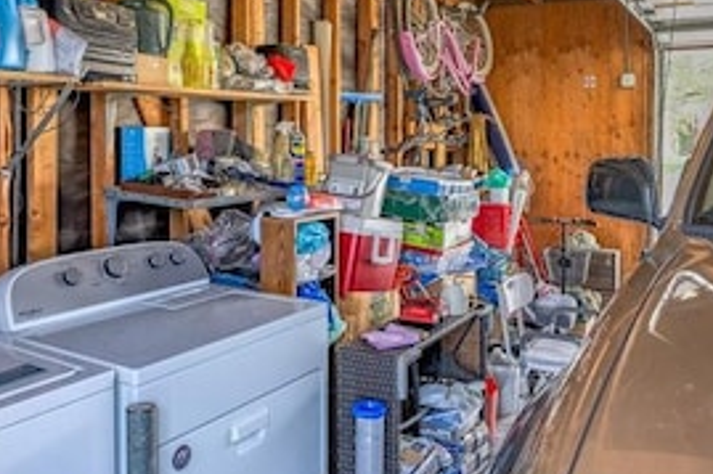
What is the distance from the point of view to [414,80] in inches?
196

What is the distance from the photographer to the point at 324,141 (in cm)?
403

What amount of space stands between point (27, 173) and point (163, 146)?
57 centimetres

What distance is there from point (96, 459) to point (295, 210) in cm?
109

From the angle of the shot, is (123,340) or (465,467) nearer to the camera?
(123,340)

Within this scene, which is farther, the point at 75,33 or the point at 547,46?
the point at 547,46

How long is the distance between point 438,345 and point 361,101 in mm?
1665

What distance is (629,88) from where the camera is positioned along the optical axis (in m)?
6.46

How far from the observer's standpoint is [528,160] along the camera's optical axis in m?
7.00

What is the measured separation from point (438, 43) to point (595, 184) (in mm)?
3300

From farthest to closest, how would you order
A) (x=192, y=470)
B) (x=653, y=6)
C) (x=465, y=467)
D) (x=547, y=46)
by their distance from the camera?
1. (x=547, y=46)
2. (x=653, y=6)
3. (x=465, y=467)
4. (x=192, y=470)

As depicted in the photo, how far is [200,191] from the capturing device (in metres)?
2.50

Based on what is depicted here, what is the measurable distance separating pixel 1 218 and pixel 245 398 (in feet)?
3.27

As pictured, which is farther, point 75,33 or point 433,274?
point 433,274

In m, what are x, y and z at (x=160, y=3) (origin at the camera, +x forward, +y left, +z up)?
(2.45, 0.71, 0.86)

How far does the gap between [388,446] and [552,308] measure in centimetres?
258

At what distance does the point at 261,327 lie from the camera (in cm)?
206

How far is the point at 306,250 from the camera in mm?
2470

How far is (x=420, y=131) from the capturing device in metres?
5.30

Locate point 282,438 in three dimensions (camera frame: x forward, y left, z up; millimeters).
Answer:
(2184, 217, -586)

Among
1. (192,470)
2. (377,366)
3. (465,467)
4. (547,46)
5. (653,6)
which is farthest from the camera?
(547,46)

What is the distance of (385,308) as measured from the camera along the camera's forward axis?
3.05 m

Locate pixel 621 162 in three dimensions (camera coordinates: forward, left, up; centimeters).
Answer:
(200, -78, 23)
